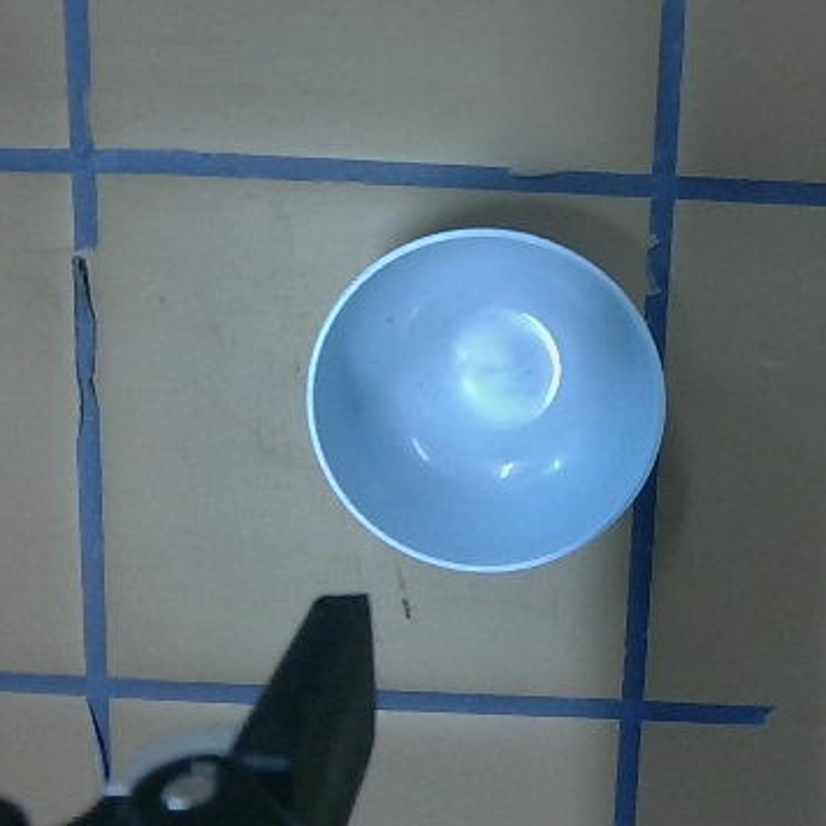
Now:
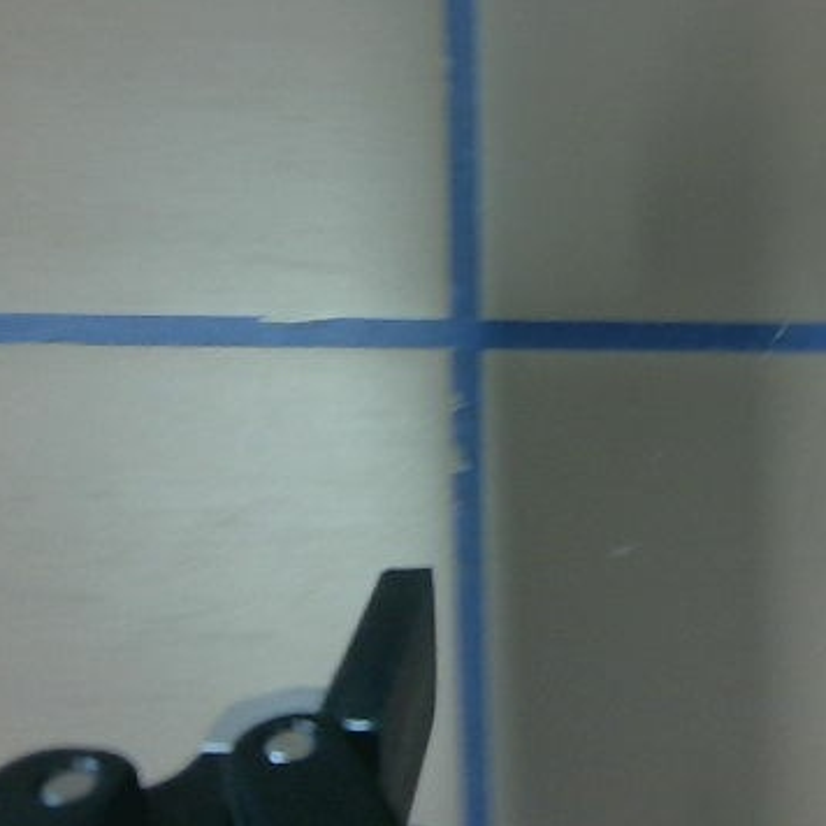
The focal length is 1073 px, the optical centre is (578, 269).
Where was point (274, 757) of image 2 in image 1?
on the gripper
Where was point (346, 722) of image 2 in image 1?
on the gripper
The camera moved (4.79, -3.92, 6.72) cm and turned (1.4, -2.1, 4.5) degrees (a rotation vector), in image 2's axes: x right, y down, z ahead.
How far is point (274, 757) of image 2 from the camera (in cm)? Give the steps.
Match in image 1: it moves with the camera, so can't triangulate
Depth: about 10.8 cm
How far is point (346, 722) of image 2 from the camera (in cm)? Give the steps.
Match in image 1: it moves with the camera, so can't triangulate
Depth: about 11.5 cm
